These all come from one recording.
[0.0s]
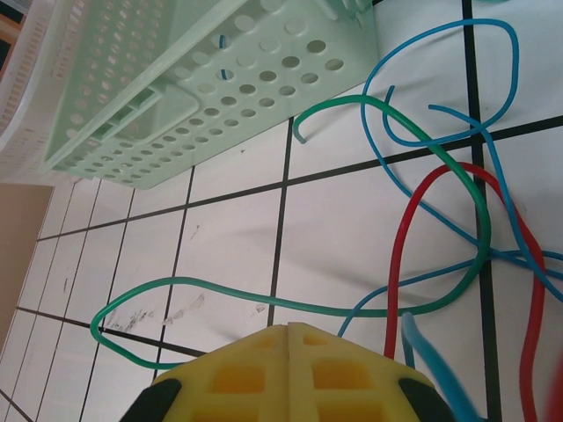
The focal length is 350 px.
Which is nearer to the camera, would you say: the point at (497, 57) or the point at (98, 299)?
the point at (497, 57)

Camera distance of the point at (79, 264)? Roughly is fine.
382 mm

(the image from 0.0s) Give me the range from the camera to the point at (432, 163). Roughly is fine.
144 mm

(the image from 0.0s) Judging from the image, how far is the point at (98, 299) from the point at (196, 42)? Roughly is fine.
274 mm

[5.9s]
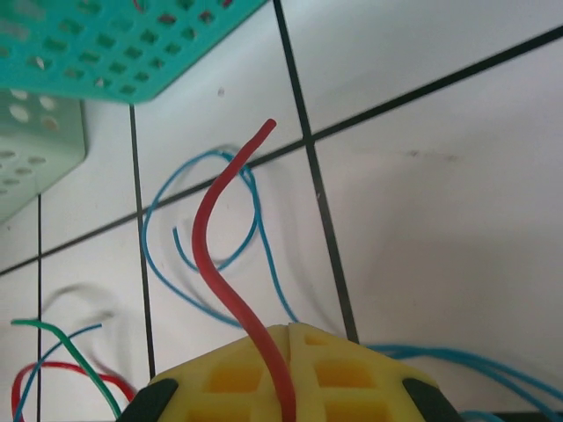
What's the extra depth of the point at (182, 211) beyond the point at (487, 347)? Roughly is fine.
68 mm

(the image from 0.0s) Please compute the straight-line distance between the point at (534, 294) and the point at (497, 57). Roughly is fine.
93 mm

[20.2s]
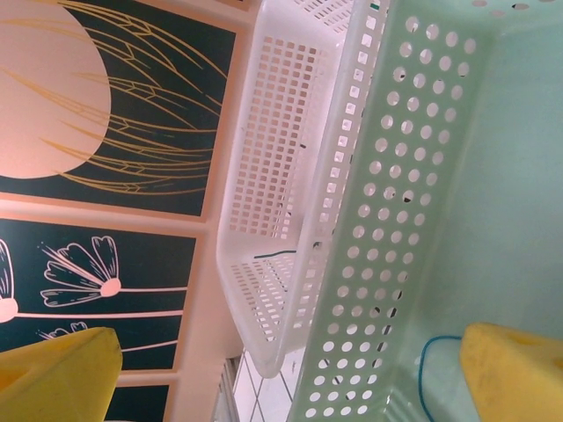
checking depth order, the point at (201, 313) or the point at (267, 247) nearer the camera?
the point at (267, 247)

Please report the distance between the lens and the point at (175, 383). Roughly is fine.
740 mm

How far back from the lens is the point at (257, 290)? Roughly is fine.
380 mm

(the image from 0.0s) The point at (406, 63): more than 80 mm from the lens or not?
yes

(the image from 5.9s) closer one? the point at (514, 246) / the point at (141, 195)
the point at (514, 246)

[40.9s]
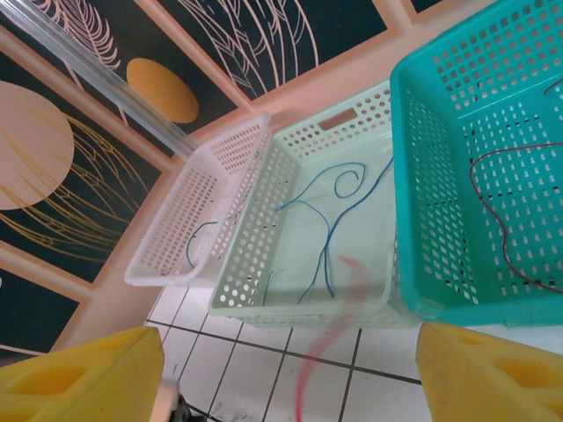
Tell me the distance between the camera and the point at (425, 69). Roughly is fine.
428 mm

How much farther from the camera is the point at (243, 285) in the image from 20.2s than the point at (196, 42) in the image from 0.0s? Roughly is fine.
254 mm

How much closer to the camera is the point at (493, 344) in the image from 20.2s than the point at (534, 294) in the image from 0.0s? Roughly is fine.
31 mm

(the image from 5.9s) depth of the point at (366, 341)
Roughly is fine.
114 mm

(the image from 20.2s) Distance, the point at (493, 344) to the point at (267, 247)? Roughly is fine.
395 mm

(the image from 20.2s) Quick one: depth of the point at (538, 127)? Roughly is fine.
196 mm

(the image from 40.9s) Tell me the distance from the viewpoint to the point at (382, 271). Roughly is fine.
402 mm

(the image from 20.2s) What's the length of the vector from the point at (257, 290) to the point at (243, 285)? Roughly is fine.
21 mm

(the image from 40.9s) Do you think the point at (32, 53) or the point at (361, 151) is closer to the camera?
the point at (361, 151)

